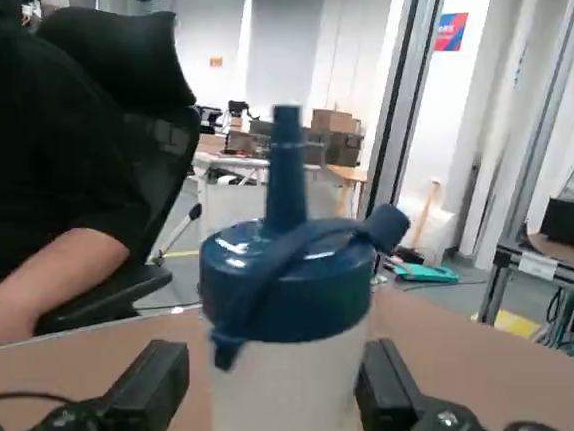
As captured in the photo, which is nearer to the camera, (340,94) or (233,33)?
(340,94)

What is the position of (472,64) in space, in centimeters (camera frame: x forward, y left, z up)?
(304.8, -148.0, 120.4)

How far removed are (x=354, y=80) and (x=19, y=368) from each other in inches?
183.44

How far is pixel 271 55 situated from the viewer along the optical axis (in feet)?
17.80

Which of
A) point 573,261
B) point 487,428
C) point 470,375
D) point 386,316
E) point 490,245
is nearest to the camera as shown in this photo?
point 487,428

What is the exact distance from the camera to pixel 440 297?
2.65 metres

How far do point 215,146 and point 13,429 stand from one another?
6.808 ft

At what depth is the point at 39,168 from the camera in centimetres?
59.9

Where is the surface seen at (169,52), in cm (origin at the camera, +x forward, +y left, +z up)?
(75.7, 22.6, 31.5)

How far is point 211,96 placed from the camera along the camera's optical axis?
6194 millimetres

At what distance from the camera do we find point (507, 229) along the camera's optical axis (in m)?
1.01

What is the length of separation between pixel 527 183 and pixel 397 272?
6.447ft

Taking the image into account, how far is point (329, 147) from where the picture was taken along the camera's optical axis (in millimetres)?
2686

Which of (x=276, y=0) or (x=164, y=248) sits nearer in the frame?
(x=164, y=248)

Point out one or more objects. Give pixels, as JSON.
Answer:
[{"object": "upright sauce bottle", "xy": [285, 331]}]

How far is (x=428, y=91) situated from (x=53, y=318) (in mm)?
3412

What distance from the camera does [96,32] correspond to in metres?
0.77

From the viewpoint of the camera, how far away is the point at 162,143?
78.6 centimetres
